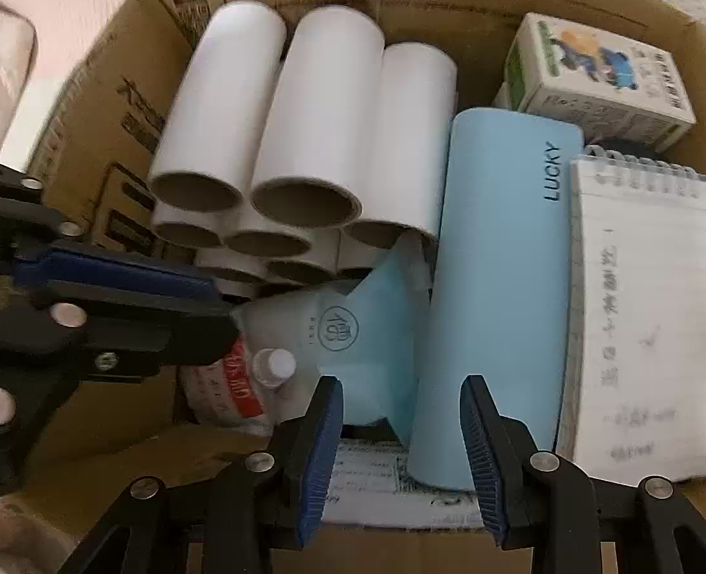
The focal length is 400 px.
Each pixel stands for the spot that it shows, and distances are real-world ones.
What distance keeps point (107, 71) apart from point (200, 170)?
0.080 meters

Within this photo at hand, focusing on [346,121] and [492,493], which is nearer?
[492,493]

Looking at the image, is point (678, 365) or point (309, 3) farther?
point (309, 3)

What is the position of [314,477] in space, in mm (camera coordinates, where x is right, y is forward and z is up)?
(-9, 78, -41)

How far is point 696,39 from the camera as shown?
122mm

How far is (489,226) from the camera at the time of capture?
15.2 cm

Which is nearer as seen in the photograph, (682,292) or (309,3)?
(682,292)

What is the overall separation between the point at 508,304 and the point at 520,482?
89 mm

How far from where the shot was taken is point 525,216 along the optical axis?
15.0 cm

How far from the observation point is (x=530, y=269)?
0.481ft

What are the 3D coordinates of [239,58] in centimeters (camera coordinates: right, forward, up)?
(-5.6, 15.9, 10.6)

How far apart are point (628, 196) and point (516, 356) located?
0.085 m

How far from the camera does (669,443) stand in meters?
0.115

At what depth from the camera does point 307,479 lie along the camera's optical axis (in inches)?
2.89

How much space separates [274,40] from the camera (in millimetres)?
170

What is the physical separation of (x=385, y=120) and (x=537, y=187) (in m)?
0.074

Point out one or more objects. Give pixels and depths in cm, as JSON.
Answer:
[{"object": "blue case", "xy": [496, 291], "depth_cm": 14.8}, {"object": "paper tubes", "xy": [275, 120], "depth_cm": 15.0}, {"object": "notepad", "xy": [643, 317], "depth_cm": 12.6}]

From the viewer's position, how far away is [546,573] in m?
0.045
